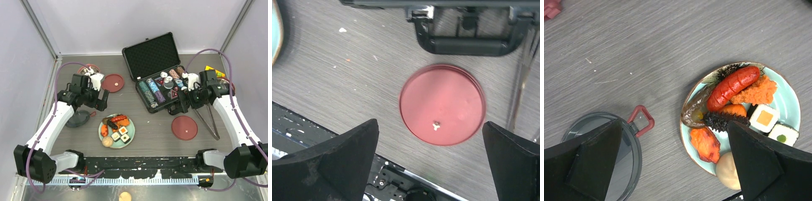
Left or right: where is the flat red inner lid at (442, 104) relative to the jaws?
Right, as far as I can tell.

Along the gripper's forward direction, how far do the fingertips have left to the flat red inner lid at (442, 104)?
Still 10.2 cm.

